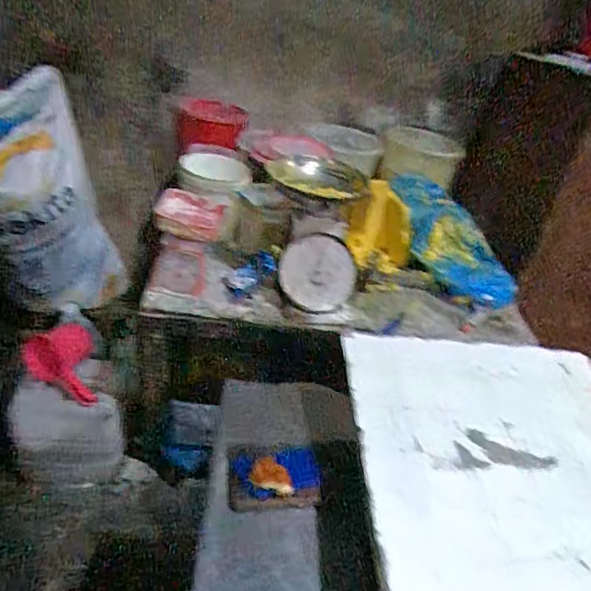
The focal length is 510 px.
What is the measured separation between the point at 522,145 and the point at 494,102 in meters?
0.120

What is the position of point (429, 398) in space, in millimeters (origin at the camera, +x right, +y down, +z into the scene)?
(184, 141, 705)

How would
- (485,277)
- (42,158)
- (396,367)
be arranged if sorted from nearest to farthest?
(396,367), (485,277), (42,158)

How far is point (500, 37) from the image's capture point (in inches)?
41.72

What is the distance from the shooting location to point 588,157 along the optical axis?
1.135m

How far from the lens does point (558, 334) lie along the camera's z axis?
1.256m

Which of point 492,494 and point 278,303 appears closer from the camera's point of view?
point 492,494

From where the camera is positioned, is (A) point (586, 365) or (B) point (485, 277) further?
(B) point (485, 277)

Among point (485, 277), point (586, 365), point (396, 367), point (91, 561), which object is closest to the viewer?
point (91, 561)

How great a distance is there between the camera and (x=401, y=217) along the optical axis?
1.411 meters

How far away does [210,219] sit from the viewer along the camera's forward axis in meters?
1.229

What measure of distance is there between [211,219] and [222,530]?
77.1cm

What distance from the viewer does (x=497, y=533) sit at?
0.556 meters

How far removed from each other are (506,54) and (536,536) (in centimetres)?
96.1

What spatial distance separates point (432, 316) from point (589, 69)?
0.642 m

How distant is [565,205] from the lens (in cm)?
120.4

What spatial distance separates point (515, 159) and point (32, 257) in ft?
4.489

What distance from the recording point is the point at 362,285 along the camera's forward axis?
129.3 cm

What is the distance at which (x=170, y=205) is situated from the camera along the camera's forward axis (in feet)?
3.818

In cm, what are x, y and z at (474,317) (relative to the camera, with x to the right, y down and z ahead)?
(45.1, 5.7, 129.7)

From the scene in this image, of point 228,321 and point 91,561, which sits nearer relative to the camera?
point 91,561

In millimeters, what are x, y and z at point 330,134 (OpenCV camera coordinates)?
(93, -430, 1372)

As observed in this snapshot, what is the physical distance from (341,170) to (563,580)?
94.6 centimetres
